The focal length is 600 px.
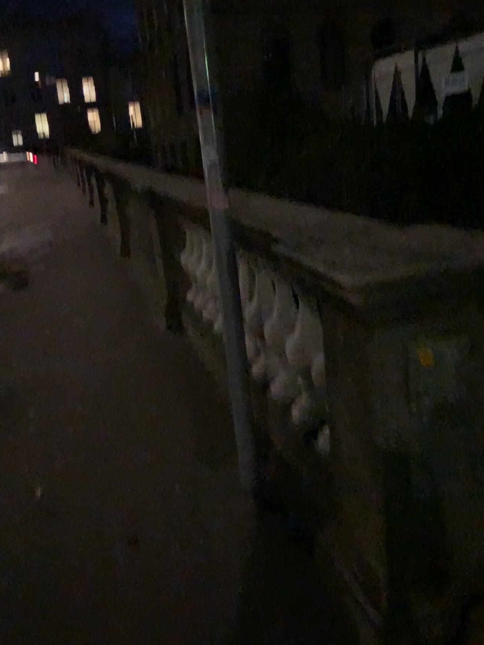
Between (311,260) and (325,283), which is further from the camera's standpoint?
(325,283)

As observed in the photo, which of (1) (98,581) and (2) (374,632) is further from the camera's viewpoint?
(1) (98,581)

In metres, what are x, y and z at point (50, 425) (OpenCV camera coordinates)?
(-0.98, 0.53, 3.10)

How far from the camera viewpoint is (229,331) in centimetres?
212

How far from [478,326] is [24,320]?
4.18 m

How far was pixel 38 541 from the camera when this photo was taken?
2.23m

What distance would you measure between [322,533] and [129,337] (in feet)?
8.77

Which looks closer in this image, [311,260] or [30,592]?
[311,260]

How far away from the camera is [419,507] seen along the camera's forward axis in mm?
1606

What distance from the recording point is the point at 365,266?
131 cm

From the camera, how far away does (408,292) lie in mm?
1416

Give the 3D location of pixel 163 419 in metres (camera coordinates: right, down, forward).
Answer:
(-0.39, 0.48, 3.02)

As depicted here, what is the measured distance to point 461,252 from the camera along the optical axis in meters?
1.36

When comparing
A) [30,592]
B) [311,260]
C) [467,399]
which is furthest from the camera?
[30,592]

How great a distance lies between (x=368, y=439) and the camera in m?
1.62

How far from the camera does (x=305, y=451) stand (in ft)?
7.60

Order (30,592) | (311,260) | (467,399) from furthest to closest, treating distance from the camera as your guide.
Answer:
(30,592)
(467,399)
(311,260)

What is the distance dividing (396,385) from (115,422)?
1891 mm

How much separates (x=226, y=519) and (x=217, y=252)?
3.20 feet

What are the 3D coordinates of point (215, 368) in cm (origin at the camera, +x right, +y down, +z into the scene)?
(-16, 28, 362)

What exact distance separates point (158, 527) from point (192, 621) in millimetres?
476

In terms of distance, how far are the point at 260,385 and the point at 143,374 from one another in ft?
3.30

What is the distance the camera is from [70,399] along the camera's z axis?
3368 millimetres
